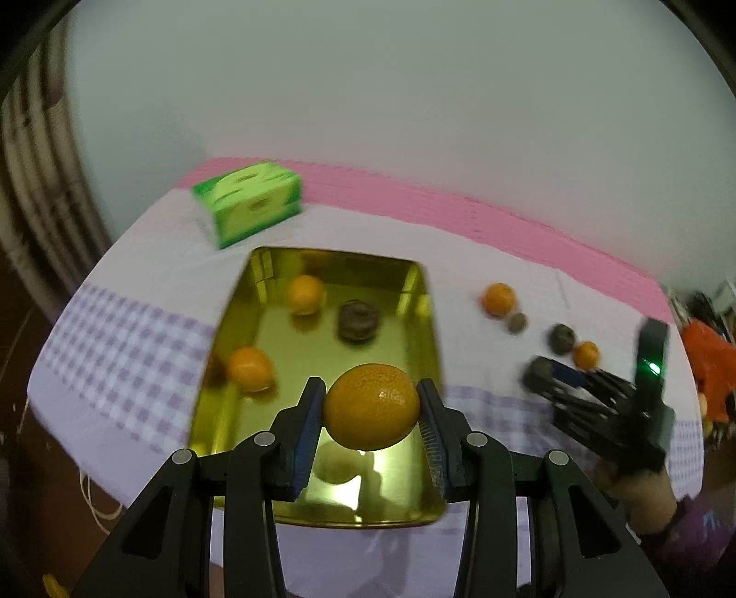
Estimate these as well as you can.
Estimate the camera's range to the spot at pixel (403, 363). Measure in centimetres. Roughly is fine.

29 centimetres

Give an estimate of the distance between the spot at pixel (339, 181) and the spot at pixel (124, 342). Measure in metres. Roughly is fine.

0.45 metres

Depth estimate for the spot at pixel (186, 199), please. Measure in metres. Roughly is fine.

0.42 metres

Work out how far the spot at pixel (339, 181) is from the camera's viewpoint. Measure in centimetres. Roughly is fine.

50 centimetres

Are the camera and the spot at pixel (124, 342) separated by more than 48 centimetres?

nope

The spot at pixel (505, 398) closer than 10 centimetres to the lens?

nope

